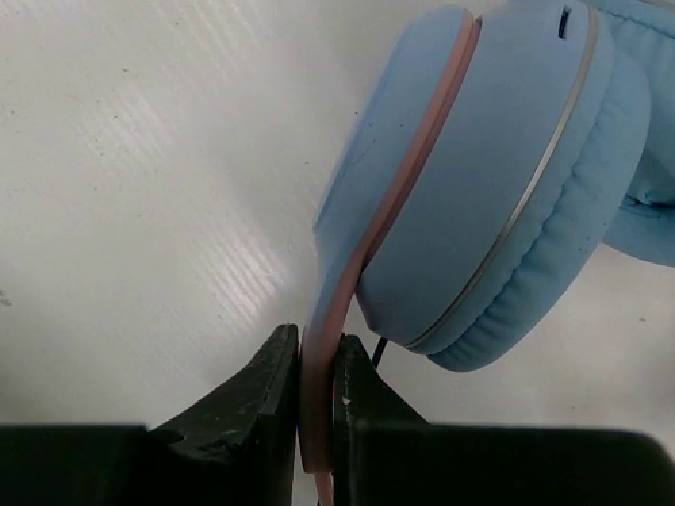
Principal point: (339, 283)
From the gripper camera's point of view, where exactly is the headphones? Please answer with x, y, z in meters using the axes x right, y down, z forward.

0.035, -0.027, 0.092

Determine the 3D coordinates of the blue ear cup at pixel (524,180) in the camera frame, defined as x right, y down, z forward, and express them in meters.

0.032, -0.018, 0.093

